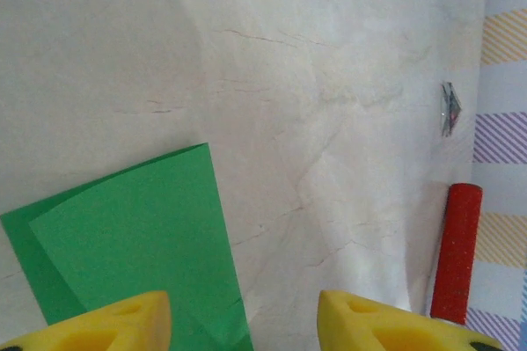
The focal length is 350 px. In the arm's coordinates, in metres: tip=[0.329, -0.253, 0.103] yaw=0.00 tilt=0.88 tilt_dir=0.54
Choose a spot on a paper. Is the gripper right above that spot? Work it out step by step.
Paper: pixel (141, 230)
Where the gripper would land: (107, 256)
Offset right in the picture: about 0.016 m
Offset up in the picture: about 0.009 m
Picture right, in the arm's axes = (cos(yaw), sin(yaw)) = (cos(0.00), sin(0.00)) = (1.000, 0.000)
Picture up, in the arm's axes = (-sin(yaw), cos(yaw)) = (0.000, 1.000)
Move = offset right * picture right + offset up * picture up = 0.016 * (1.000, 0.000) + 0.009 * (0.000, 1.000) = (0.016, 0.009) m
Target = tip + move = (0.329, -0.253) + (0.016, 0.009) = (0.345, -0.244) m
Length of the move = sqrt(0.016^2 + 0.009^2) = 0.018 m
Lined up (within 0.02 m)? 0.018 < 0.02, so yes
